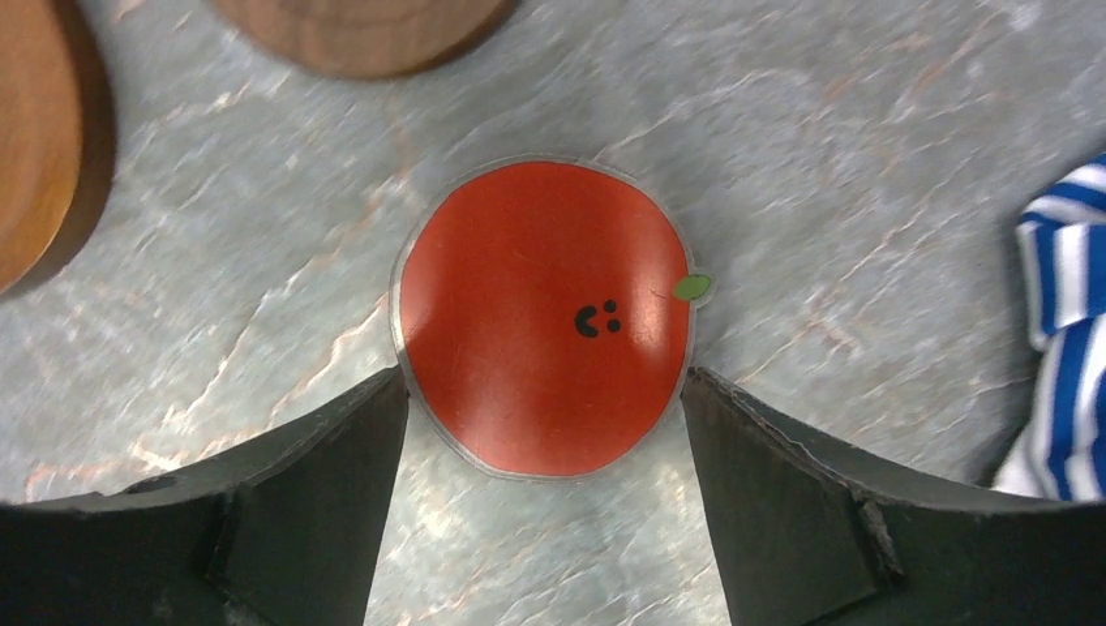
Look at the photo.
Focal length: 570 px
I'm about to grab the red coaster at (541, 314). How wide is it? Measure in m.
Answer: 0.082 metres.
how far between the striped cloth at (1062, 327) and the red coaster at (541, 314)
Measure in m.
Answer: 0.127 metres.
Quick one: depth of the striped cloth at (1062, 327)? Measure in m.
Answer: 0.136 metres.
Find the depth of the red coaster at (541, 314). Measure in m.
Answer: 0.143 metres.
